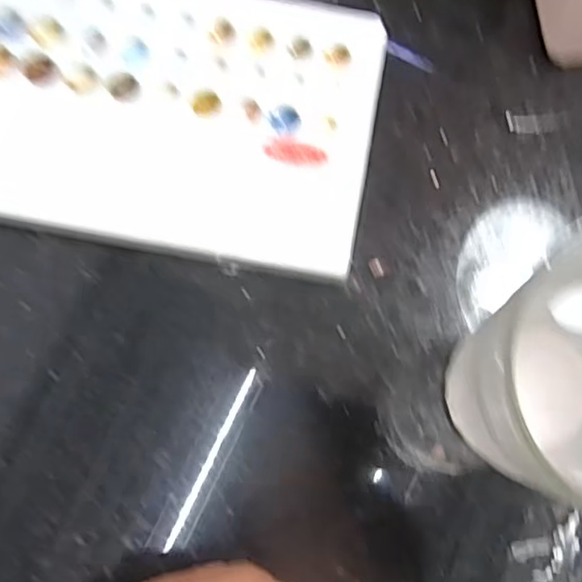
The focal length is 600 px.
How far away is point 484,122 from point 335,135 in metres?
0.058

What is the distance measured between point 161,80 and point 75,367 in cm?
10.1

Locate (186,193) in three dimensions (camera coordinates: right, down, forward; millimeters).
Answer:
(-34, -31, 217)

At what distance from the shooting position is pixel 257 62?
0.222 m

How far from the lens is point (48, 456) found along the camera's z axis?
0.202 meters

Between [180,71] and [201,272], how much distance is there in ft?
0.223

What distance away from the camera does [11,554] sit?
19.5 cm

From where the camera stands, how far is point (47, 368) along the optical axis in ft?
0.682

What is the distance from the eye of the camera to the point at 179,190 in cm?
21.7

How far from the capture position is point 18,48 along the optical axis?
223 millimetres

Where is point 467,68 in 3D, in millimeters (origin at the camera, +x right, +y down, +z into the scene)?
(68, -82, 232)

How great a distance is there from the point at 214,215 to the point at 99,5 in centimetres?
8.1

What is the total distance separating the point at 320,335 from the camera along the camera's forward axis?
0.690 ft

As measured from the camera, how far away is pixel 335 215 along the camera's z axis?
211mm

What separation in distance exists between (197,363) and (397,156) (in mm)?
104

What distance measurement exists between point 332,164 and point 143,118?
0.066 metres

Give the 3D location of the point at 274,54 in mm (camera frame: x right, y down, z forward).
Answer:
(-4, -80, 223)

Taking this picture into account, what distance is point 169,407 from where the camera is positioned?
8.12 inches
